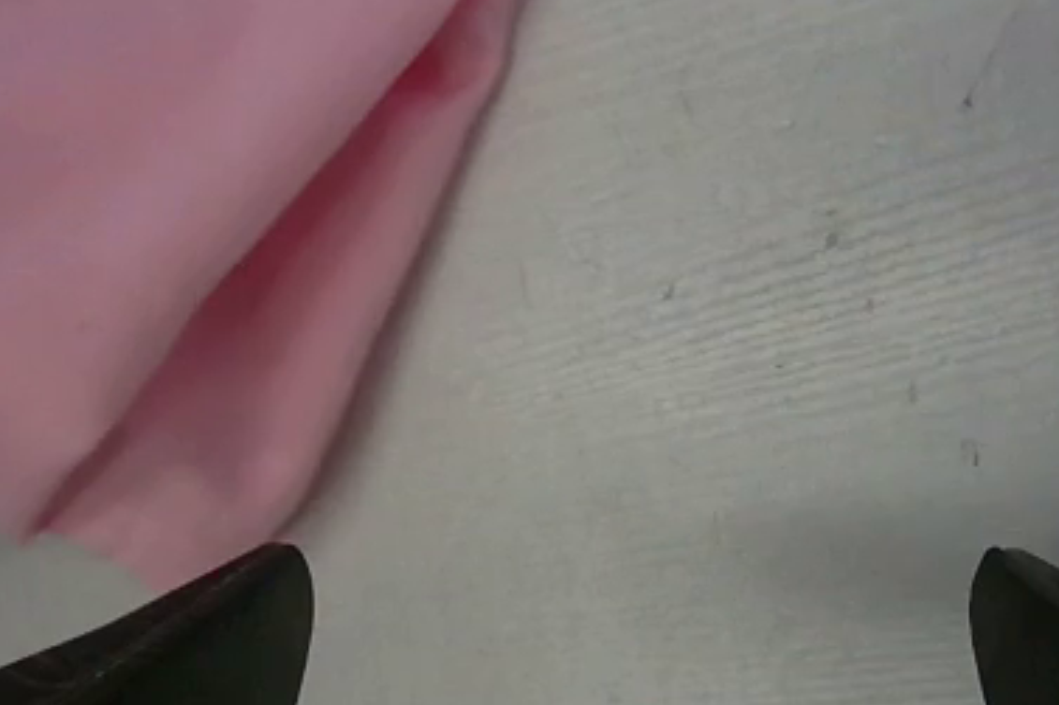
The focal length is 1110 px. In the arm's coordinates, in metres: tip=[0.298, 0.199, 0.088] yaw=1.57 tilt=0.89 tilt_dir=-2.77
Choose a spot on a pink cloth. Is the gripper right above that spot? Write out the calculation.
Pink cloth: pixel (125, 68)
Going straight down, the gripper lands at: (793, 486)
Error right in the image ≈ -0.153 m
Error up in the image ≈ 0.092 m
Image right, in the arm's axes = (cos(yaw), sin(yaw)) = (cos(1.57), sin(1.57)) = (0.001, 1.000)
Image up, in the arm's axes = (-sin(yaw), cos(yaw)) = (-1.000, 0.001)
Move = error right * image right + error up * image up = -0.153 * (0.001, 1.000) + 0.092 * (-1.000, 0.001) = (-0.092, -0.153) m
Target = tip + move = (0.298, 0.199) + (-0.092, -0.153) = (0.206, 0.046) m
Distance to move = sqrt((-0.092)^2 + (-0.153)^2) = 0.179 m
Lined up (within 0.02 m)? 0.179 >= 0.02, so no
